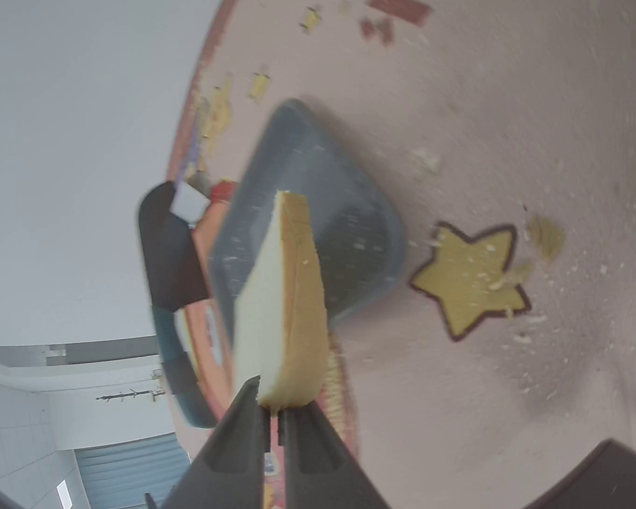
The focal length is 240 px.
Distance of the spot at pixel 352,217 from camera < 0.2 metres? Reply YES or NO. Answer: YES
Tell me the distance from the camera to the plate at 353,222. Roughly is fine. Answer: about 0.09 metres
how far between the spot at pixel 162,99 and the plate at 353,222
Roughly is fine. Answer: about 0.43 metres
